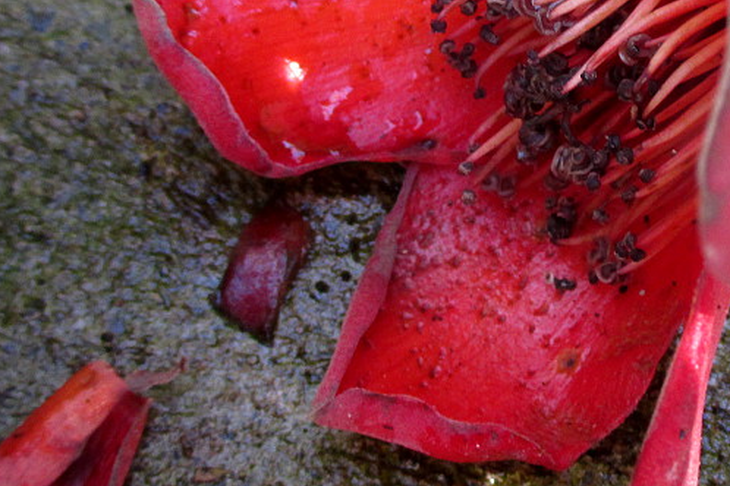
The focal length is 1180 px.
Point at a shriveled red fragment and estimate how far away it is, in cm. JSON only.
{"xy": [264, 268], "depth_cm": 14.3}
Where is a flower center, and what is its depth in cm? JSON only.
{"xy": [600, 66], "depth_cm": 13.9}
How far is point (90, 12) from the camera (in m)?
0.15
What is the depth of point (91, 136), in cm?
14.7
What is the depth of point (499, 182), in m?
0.14
